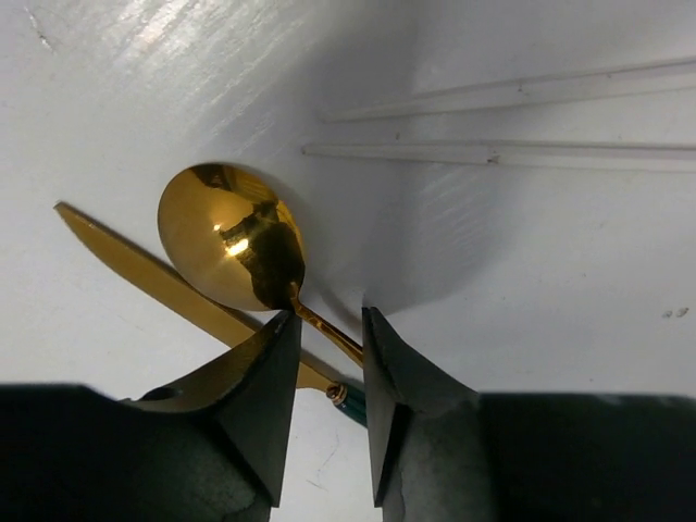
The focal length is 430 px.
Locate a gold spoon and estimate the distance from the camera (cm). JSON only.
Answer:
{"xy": [228, 234], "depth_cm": 11.9}

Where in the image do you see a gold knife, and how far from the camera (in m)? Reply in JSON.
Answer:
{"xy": [152, 266], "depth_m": 0.136}

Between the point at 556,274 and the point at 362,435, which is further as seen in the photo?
the point at 362,435

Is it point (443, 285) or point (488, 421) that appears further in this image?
point (443, 285)

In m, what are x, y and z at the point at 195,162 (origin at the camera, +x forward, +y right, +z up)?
(0.117, -0.042, 0.028)

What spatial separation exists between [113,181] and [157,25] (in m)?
0.045

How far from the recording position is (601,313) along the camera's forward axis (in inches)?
6.03

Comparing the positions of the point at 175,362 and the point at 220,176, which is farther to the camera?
the point at 175,362

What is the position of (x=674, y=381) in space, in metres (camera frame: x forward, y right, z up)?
(0.178, 0.139, -0.050)

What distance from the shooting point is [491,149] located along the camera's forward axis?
0.115 meters

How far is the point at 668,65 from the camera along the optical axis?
0.103 meters

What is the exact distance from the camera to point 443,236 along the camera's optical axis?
0.132 m

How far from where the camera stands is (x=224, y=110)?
0.108 meters

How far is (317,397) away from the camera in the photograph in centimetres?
18.1

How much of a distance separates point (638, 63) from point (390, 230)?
0.075m

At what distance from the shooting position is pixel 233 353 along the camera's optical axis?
9.8 centimetres

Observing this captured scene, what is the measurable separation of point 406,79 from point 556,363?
0.128 m

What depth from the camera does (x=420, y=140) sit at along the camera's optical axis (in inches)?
4.48
